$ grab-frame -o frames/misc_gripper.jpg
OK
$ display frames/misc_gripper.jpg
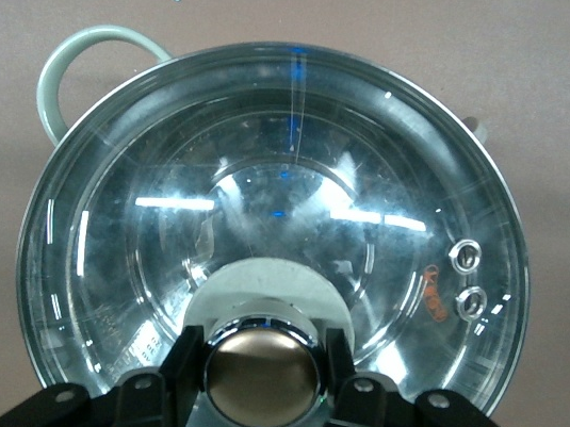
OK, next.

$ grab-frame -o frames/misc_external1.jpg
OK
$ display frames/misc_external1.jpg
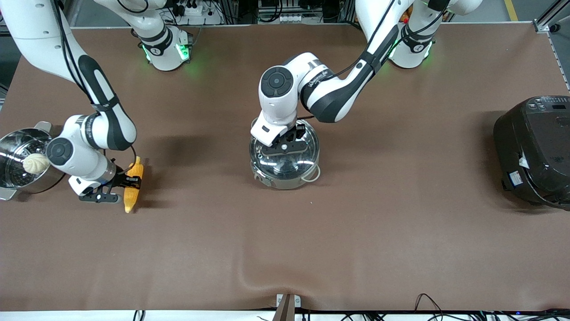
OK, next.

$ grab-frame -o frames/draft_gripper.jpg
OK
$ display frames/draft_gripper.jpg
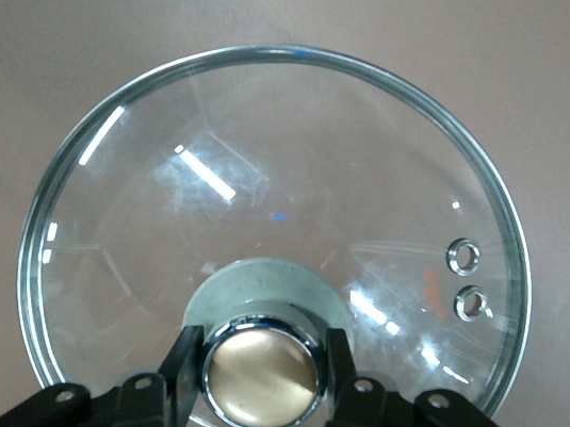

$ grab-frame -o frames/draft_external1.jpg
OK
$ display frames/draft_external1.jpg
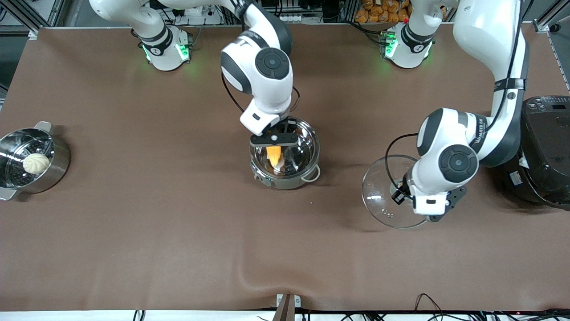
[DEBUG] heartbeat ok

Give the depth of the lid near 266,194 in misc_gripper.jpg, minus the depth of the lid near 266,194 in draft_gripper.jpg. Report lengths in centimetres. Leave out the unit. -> -6.9
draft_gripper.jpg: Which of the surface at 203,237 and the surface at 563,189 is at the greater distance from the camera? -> surface at 563,189
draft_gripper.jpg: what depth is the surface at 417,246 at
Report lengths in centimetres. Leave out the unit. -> 26.1
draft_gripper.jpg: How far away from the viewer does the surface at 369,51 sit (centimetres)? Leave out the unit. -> 30.2
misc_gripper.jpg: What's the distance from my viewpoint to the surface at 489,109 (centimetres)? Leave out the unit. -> 29.9
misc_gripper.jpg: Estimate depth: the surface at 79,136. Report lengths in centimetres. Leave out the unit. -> 17.1
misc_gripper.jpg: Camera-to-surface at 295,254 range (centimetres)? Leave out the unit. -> 18.2
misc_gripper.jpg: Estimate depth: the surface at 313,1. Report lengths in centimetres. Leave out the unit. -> 28.9
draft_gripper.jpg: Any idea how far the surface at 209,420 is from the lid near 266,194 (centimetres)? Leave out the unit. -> 14.4
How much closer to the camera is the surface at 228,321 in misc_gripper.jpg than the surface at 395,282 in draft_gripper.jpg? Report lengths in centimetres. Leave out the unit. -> 12.1
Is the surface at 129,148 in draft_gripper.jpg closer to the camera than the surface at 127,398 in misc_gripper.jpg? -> no
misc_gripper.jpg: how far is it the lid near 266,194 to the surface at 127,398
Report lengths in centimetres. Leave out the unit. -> 9.7
